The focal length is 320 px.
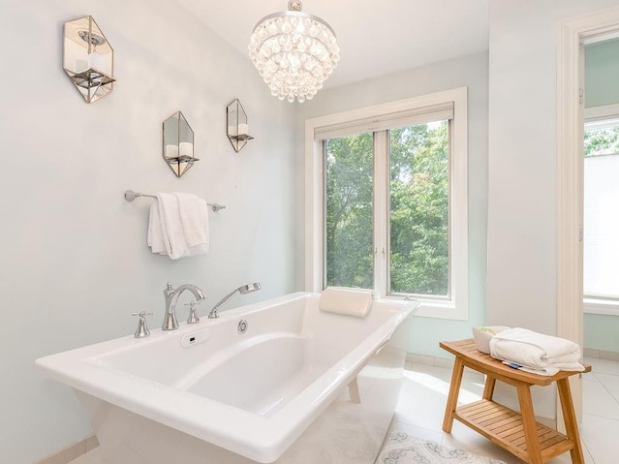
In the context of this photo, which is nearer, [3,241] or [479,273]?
[3,241]

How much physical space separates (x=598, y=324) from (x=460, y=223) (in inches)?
62.0

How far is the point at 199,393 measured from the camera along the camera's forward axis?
1.48 m

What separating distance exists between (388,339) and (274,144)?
81.3 inches

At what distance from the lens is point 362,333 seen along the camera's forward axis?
7.06 ft

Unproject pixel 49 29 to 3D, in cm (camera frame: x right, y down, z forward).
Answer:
(-114, -89, 142)

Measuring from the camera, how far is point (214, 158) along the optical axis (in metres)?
2.29

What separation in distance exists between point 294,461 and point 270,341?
4.05 feet

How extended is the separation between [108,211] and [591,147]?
12.6ft

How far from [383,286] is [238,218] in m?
1.43

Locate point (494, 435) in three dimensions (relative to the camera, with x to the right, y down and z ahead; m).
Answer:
(0.87, 0.95, 1.51)

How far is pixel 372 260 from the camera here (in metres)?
3.01

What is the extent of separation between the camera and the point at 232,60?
248 cm

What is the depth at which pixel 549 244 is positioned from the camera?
179 centimetres

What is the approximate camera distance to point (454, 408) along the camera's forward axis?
1739 millimetres

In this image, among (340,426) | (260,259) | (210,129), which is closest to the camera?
(340,426)

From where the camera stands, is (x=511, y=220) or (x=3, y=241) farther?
(x=511, y=220)

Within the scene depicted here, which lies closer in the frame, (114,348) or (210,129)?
(114,348)

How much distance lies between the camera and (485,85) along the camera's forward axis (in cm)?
250

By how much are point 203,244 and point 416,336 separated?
6.27ft

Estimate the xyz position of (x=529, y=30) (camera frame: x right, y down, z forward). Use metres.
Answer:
(1.26, -1.16, 1.85)

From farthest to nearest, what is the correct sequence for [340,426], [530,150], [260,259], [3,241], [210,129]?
[260,259] > [210,129] > [530,150] > [3,241] > [340,426]

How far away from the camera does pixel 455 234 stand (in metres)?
2.60
